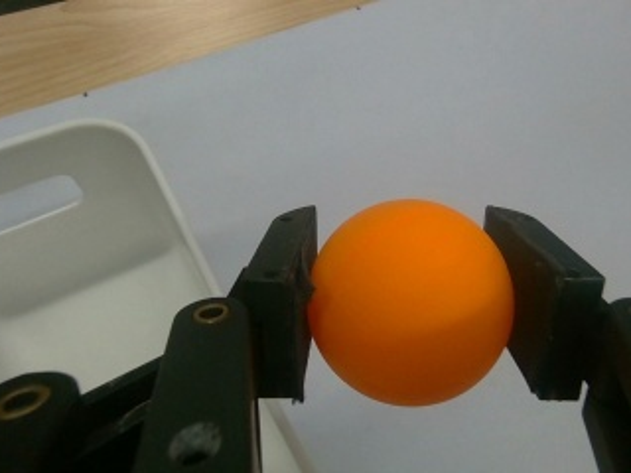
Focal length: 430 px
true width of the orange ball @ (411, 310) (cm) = 4.1
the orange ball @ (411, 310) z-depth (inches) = 3.1
